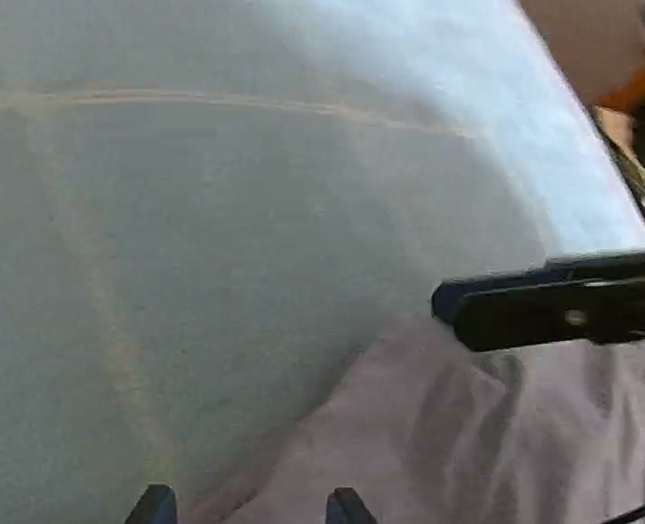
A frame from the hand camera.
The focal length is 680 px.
The camera is separated from the pale grey garment @ (488,457) by 0.267 metres.
Depth comparison of pixel (469,382) and pixel (57,363): the farther is pixel (469,382).
The range from the camera to pixel (245,272) is 0.253 metres.
The image puts pixel (473,152) at a depth of 0.434 metres.
The estimated depth of pixel (166,45) from the camera is 0.288 metres.
Of pixel (395,45) and pixel (202,177), the more distant from the viewpoint is pixel (395,45).
